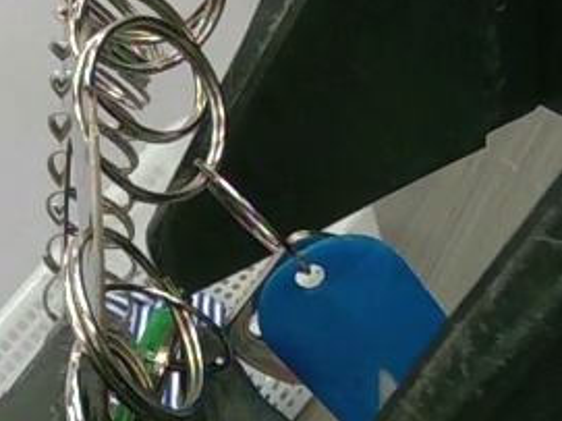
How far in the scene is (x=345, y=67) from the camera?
14.3cm

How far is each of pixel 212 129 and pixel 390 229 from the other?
54.7cm

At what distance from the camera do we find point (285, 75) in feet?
0.452

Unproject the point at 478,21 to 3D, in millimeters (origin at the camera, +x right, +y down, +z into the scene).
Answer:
(31, -31, 153)

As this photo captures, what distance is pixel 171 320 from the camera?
129 millimetres

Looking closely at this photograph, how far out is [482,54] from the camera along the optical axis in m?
0.157

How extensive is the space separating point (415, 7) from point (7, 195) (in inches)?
26.78

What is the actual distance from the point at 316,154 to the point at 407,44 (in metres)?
0.022

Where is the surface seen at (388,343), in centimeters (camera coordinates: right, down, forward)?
(1.4, 1.8, 12.6)

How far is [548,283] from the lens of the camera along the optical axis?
90 millimetres

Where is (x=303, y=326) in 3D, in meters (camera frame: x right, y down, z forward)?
(0.003, 0.016, 0.123)

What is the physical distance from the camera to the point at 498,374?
0.091 meters

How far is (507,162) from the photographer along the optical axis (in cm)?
65.7

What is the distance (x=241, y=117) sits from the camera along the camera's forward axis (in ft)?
0.449

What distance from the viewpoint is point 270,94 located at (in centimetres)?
13.8
